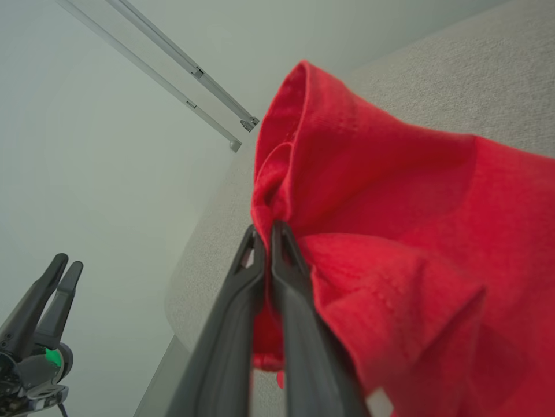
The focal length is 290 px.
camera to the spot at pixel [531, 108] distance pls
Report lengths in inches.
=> 7.2 inches
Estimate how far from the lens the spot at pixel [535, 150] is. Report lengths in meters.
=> 0.169 meters
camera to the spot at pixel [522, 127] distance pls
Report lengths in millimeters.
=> 182 millimeters
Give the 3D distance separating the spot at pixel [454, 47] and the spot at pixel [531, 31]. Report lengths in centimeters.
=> 6.0 centimeters
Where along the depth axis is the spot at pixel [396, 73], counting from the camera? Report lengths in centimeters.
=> 30.3 centimeters
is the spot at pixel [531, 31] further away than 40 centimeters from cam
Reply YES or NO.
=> NO
